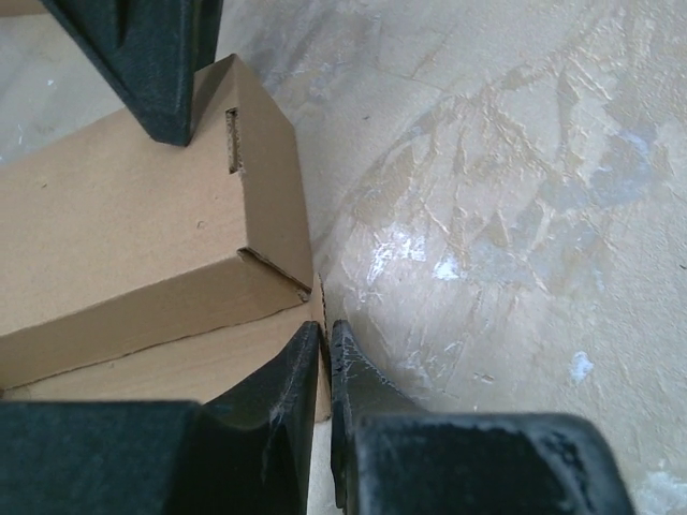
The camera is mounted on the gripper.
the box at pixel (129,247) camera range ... 15cm
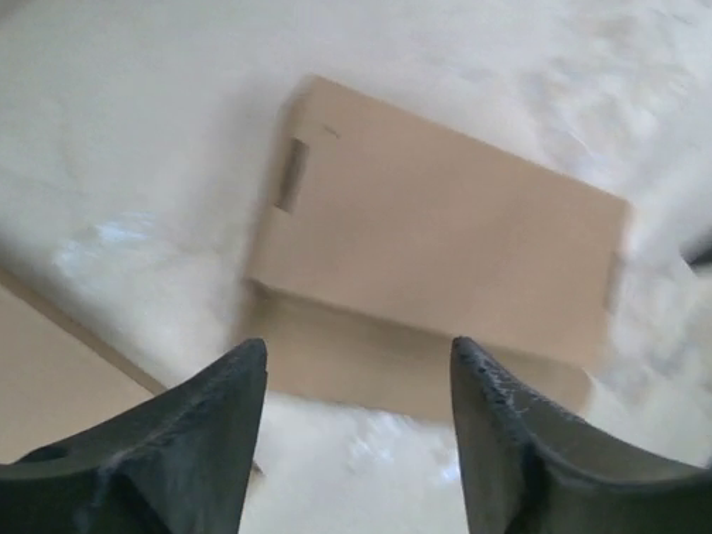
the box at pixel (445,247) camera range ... 25cm
